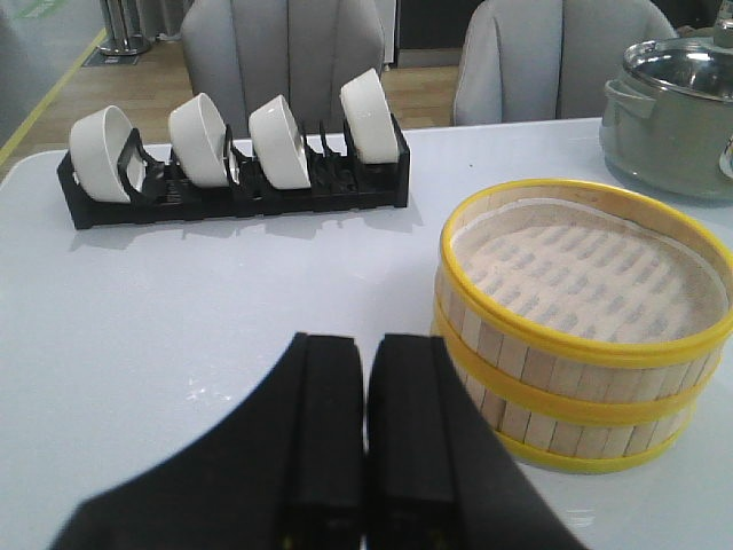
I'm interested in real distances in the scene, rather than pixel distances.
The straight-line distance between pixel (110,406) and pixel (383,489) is 45 centimetres.
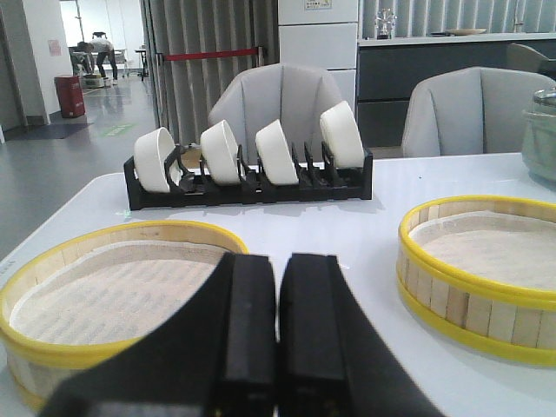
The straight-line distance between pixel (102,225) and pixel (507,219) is 56 centimetres.
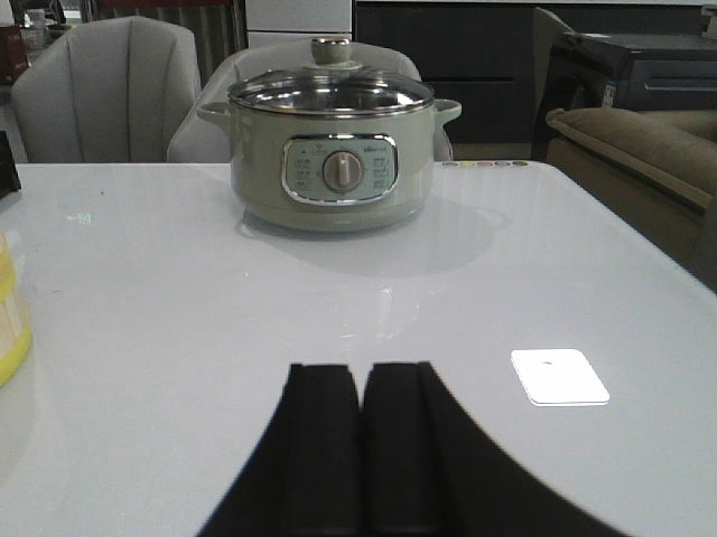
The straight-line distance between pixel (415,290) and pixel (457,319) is 6 centimetres.
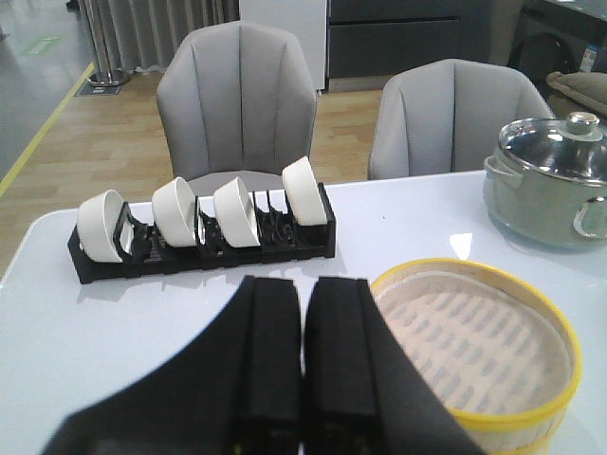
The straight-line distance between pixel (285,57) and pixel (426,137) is 54 centimetres.
